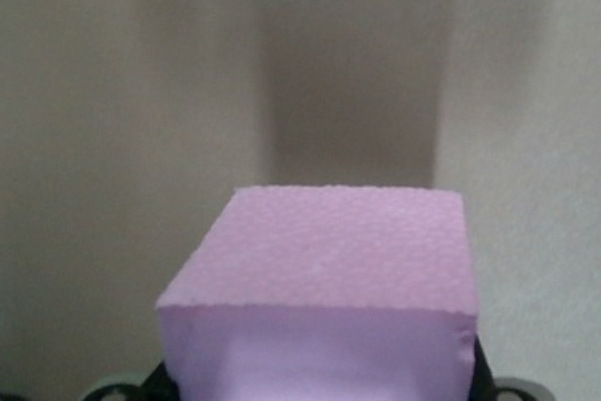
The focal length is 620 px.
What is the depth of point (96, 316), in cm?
26.4
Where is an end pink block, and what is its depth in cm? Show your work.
Location: (318, 318)
Endpoints: (164, 346), (471, 346)
Size in pixels = 471 − 164 = 307 px
Physical size ≈ 6.1 cm
Depth = focal length × physical size / size in pixels = 620 × 6.1 / 307 = 12.3 cm
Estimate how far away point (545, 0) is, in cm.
21.3
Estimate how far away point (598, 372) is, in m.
0.237
